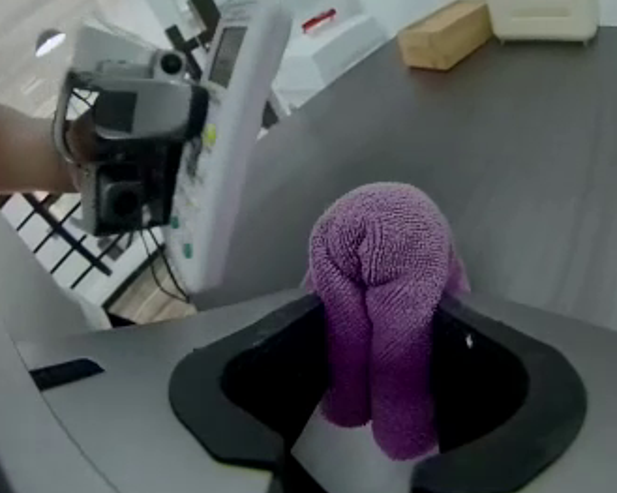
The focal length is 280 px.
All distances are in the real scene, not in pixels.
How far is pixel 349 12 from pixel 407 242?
836 mm

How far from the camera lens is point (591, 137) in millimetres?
198

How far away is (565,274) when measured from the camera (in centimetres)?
17.4

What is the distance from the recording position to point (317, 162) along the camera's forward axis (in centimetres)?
43.0

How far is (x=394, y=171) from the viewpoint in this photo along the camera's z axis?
334 millimetres

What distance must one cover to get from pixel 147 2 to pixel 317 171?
4.29 metres

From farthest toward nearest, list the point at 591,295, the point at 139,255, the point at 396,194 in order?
the point at 139,255
the point at 591,295
the point at 396,194

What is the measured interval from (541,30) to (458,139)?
1.018 ft

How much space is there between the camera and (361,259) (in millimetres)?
92

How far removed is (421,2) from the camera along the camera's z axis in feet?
1.63

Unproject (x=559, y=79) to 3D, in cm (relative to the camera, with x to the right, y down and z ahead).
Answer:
(36.6, -22.0, 25.6)

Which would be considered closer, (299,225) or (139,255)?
(299,225)

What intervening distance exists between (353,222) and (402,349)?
46mm

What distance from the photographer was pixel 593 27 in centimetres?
21.4

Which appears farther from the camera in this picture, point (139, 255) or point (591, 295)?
point (139, 255)

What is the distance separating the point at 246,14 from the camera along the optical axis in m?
0.09

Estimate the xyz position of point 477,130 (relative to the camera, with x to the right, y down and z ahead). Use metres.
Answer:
(0.216, -0.140, 0.297)
